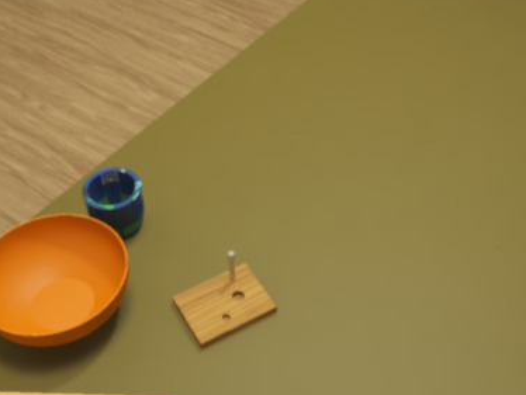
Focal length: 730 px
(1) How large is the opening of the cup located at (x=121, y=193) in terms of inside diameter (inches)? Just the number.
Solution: 2
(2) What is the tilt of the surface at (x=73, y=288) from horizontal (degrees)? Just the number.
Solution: 0
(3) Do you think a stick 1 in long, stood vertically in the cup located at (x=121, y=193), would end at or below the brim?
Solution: yes
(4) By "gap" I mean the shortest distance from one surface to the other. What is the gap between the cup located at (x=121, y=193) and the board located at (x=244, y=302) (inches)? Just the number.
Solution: 3
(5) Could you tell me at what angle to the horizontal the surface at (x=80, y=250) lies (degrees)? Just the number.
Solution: 44
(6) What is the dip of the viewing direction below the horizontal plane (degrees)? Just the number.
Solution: 47
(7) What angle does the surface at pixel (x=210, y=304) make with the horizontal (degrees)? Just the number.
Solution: 0
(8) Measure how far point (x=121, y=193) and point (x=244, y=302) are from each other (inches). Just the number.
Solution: 7
